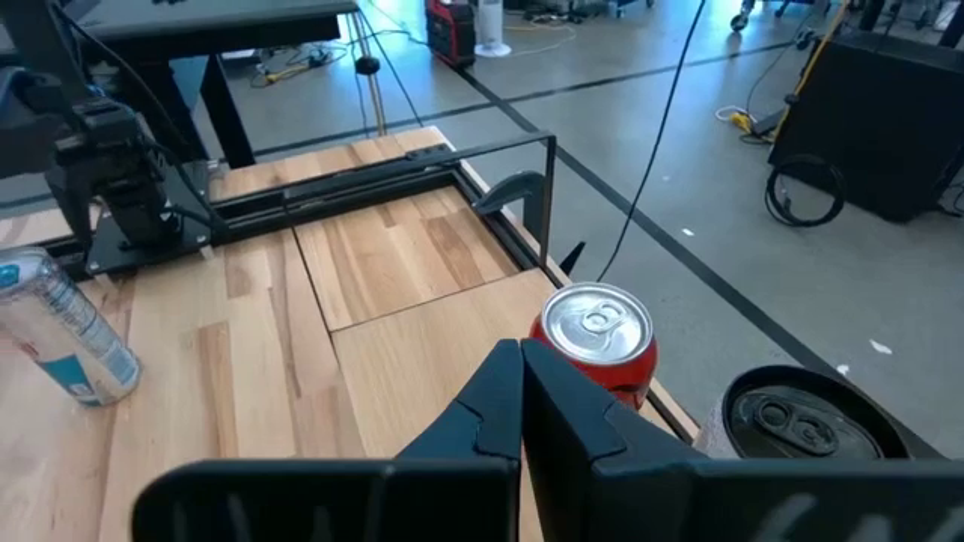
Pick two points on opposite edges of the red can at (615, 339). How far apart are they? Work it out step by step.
Physical size ≈ 6.1 cm
Endpoints: (552, 295), (654, 367)
Apparent size = sqrt((654 - 552)^2 + (367 - 295)^2) = 125 px
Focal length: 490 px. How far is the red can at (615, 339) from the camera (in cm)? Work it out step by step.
Distance from the camera = focal length * physical size / apparent size = 490 * 6.1 / 125 = 23.9 cm
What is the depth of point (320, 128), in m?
2.774
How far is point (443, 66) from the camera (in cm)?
349.0
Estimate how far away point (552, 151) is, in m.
0.382
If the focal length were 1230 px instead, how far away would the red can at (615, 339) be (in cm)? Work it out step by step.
Distance from the camera = focal length * physical size / apparent size = 1230 * 6.1 / 125 = 60.0 cm
